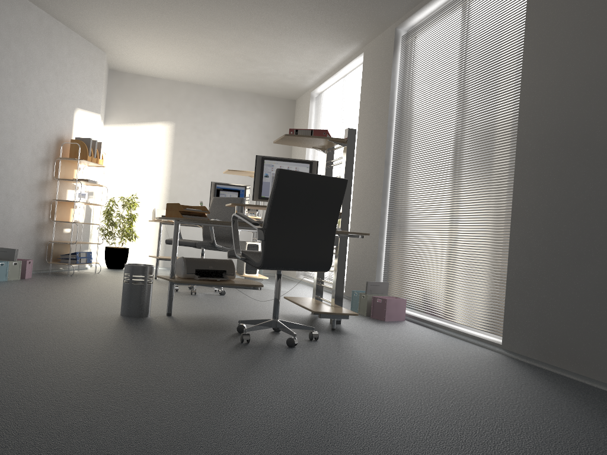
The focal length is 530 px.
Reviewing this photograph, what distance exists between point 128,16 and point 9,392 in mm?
5045

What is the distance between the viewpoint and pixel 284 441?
1.69 m

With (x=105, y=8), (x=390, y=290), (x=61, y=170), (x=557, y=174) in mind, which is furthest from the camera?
(x=61, y=170)

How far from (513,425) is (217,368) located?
51.9 inches

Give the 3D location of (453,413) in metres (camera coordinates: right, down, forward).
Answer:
(0.60, 0.75, 2.12)

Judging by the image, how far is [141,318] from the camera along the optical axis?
146 inches

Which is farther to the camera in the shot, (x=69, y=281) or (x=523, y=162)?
(x=69, y=281)

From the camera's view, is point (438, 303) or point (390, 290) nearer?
point (438, 303)

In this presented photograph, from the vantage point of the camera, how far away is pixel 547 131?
3292 millimetres

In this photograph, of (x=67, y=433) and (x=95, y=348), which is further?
(x=95, y=348)

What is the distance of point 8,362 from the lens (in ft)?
7.67

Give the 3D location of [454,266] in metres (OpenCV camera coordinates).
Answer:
(1.22, 0.31, 4.23)

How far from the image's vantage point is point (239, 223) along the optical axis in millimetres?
3635

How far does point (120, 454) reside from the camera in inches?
58.8

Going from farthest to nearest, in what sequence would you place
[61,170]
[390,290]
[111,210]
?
[111,210]
[61,170]
[390,290]

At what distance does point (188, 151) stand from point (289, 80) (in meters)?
1.97

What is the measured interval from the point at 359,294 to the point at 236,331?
1.73 meters

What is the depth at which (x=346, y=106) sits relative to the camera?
688 centimetres

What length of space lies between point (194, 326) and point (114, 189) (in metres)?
5.14

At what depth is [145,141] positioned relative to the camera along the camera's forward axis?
26.9ft

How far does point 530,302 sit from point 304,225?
4.95 ft

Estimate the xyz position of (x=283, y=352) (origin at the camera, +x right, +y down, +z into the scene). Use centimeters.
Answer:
(-12, 71, 298)

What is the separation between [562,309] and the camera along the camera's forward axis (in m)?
3.06
